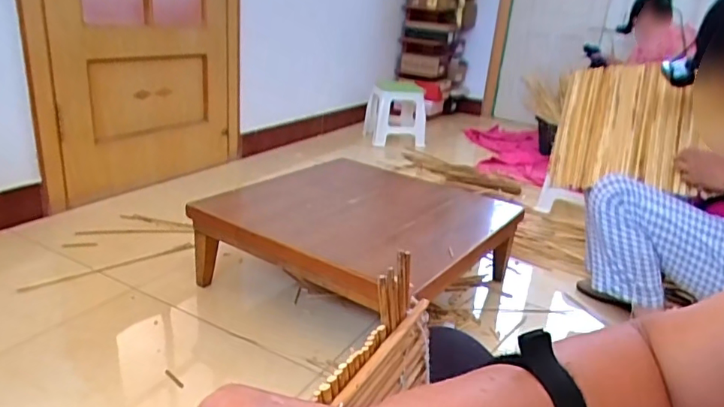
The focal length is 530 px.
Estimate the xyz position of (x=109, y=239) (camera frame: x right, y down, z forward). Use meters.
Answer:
(-0.748, 0.108, 1.577)

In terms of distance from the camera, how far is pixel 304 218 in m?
1.47

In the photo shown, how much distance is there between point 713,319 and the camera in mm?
297

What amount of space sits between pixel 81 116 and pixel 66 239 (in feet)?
1.27

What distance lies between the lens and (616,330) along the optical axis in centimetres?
33.6

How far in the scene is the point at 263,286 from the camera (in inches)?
61.06

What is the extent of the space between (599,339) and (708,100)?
1055 millimetres

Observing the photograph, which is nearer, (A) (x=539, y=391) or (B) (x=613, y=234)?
(A) (x=539, y=391)

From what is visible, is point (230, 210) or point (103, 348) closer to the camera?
point (103, 348)

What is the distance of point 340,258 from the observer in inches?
51.19

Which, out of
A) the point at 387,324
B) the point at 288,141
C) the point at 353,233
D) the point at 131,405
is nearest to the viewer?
the point at 387,324

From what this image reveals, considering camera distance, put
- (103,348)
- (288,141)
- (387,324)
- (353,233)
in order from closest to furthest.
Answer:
1. (387,324)
2. (103,348)
3. (353,233)
4. (288,141)

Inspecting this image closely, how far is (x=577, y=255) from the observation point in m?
1.90

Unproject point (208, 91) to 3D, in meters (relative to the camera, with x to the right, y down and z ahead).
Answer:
(-0.537, -0.390, 1.864)

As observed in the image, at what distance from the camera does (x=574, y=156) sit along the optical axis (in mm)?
1460

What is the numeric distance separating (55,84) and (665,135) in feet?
5.31

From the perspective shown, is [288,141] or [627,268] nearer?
[627,268]

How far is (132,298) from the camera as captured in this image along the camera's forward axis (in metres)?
1.34

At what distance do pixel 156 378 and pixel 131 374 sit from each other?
6.2cm

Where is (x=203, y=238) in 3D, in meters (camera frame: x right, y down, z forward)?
(-0.392, 0.086, 1.315)

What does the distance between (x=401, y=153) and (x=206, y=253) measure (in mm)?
1724

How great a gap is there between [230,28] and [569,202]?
60.98 inches

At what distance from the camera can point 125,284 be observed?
137.2 centimetres
